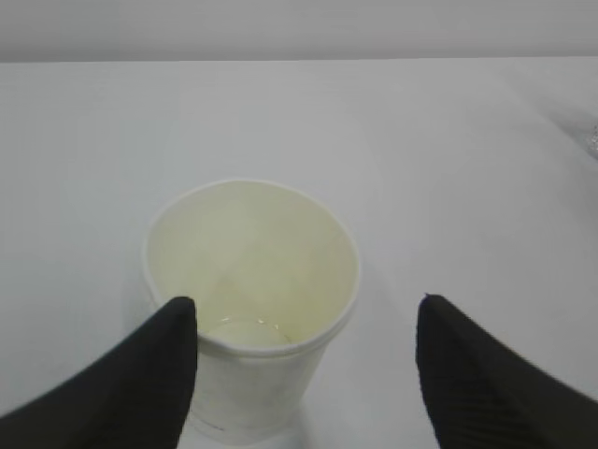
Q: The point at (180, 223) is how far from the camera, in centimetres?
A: 16.3 centimetres
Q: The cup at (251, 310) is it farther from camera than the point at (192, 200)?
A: Yep
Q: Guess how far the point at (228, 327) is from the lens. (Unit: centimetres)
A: 21.4 centimetres
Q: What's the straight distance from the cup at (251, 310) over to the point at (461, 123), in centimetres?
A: 28.2 centimetres
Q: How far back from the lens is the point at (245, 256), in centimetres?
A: 18.8 centimetres
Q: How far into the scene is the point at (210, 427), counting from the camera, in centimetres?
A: 16.9 centimetres
